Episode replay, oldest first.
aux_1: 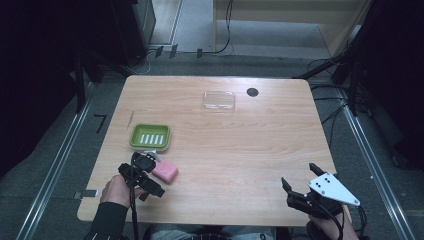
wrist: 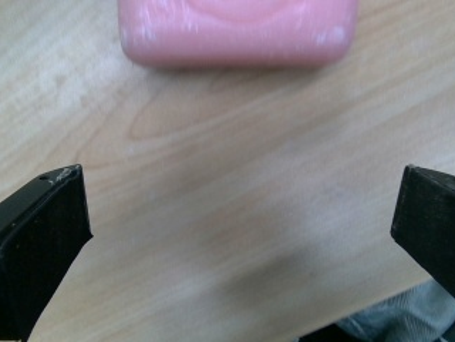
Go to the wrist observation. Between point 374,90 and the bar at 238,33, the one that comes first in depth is the bar at 238,33.
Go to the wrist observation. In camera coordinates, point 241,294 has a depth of 14.9 cm.
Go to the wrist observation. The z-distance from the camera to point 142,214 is 13.8 cm.
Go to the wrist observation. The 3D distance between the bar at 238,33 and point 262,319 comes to 12.9 cm.
